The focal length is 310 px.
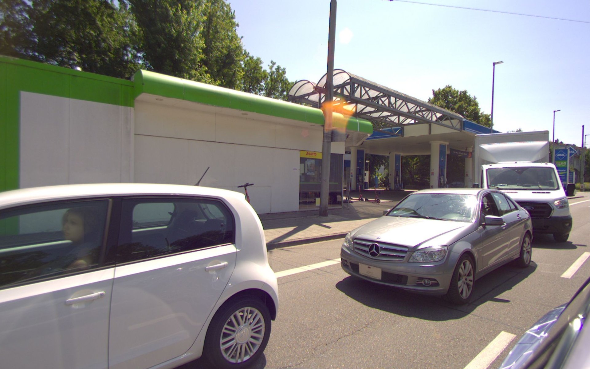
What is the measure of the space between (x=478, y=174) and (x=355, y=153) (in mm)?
22139

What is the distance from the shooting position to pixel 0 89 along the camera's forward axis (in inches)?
256

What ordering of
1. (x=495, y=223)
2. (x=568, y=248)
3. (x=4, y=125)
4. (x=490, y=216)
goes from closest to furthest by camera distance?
(x=495, y=223), (x=490, y=216), (x=4, y=125), (x=568, y=248)

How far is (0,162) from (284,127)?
8083mm

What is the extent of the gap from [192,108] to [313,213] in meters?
5.85

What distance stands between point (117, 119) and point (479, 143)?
1189cm

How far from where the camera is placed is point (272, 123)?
11367mm

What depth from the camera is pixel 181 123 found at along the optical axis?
9226mm

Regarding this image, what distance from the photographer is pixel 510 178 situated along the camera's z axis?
9.88 meters

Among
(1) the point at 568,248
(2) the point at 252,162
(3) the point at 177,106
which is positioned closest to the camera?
(1) the point at 568,248

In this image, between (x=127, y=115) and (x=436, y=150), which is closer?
(x=127, y=115)

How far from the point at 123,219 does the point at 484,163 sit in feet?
39.4

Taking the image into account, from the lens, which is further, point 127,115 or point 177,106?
point 177,106

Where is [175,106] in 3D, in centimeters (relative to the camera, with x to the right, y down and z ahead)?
(-344, -214, 909)

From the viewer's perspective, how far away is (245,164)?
1071 centimetres

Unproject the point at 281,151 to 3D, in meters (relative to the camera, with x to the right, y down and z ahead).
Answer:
(-0.38, -1.08, 11.71)

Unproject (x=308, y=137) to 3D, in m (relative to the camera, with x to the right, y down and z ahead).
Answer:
(0.73, -1.70, 12.49)

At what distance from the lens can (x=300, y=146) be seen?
12.3 meters

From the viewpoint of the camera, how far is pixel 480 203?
5.33 metres

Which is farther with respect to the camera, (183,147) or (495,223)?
(183,147)

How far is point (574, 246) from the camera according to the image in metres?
7.42

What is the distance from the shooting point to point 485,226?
442cm

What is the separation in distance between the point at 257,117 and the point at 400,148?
1087 inches
